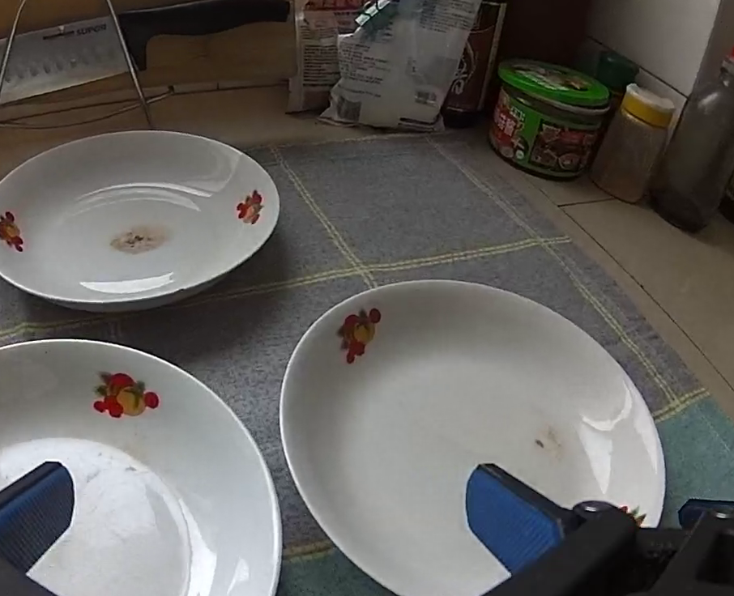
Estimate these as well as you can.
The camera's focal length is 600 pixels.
<question>Can you tell if the spot at (109, 272) is more than 17 cm away from the camera?
1. No 2. Yes</question>
<answer>2</answer>
<question>What depth does the camera see the spot at (49, 366) at?
1. 23.1 cm 2. 34.6 cm 3. 51.7 cm</question>
<answer>1</answer>
<question>How distant is the spot at (49, 366) from the spot at (109, 272)?
1. 5.9 cm 2. 9.6 cm 3. 25.9 cm 4. 15.8 cm</question>
<answer>2</answer>
<question>please estimate depth for the spot at (421, 466)
1. 26.4 cm 2. 55.9 cm 3. 118.5 cm</question>
<answer>1</answer>
<question>Distance of the spot at (573, 393) from the lens?
1. 29.9 cm 2. 43.8 cm</question>
<answer>1</answer>
<question>Camera-wise, the spot at (618, 455) or the spot at (174, 194), which is closer?
1. the spot at (618, 455) 2. the spot at (174, 194)</question>
<answer>1</answer>
